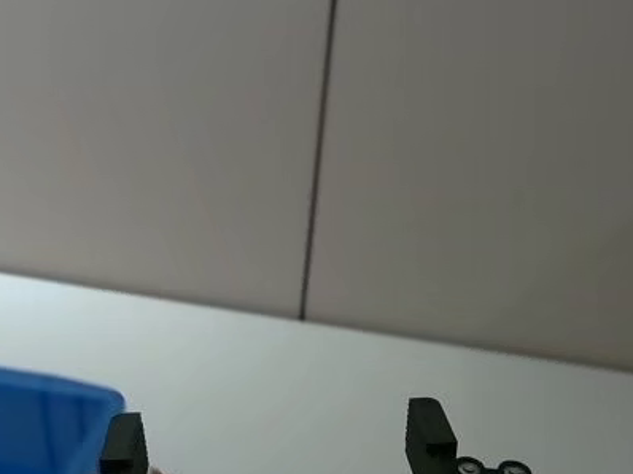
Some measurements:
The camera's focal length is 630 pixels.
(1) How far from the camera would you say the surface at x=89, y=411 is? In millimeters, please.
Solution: 362 millimeters
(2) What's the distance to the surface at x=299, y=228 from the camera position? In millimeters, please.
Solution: 568 millimeters
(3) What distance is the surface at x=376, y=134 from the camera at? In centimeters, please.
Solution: 52.5 centimeters
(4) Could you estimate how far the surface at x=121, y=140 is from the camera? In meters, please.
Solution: 0.556 meters
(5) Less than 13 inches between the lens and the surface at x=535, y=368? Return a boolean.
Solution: false
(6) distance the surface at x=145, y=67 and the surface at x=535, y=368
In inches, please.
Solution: 16.9 inches
